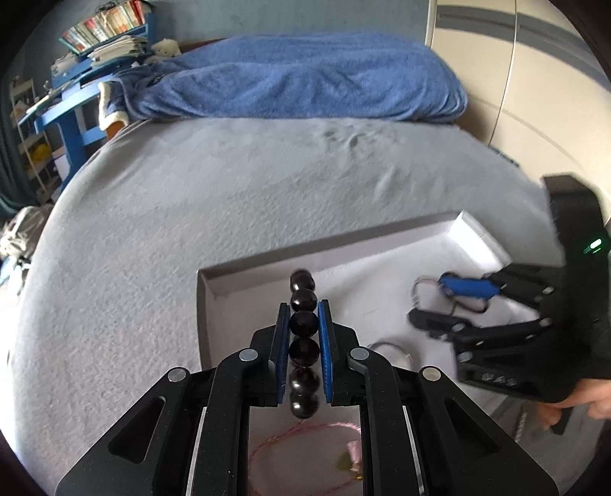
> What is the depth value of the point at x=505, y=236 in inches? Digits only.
10.7
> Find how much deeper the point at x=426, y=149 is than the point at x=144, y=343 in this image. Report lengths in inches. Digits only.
13.4
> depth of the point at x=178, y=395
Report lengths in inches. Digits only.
2.0
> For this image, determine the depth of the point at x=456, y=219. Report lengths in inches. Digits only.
9.5
